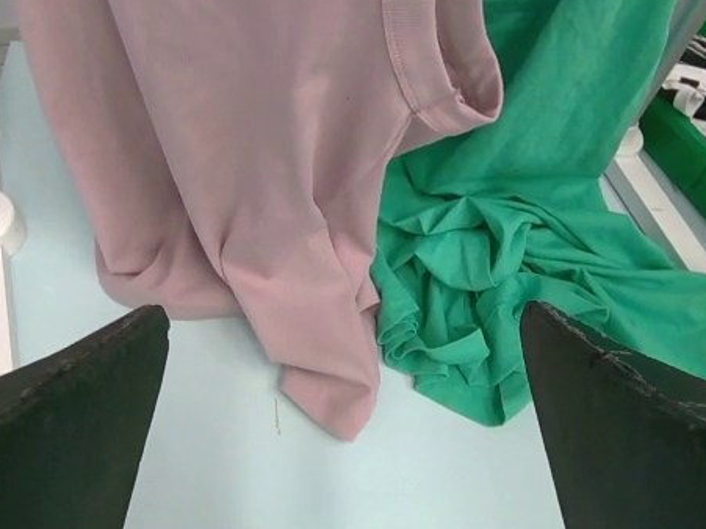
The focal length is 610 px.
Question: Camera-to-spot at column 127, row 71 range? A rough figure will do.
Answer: I'd say 36 centimeters.

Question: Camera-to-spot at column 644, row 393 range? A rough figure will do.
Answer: I'd say 9 centimeters.

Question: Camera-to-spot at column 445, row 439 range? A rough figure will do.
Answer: I'd say 44 centimeters.

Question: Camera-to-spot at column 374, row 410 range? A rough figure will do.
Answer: I'd say 44 centimeters.

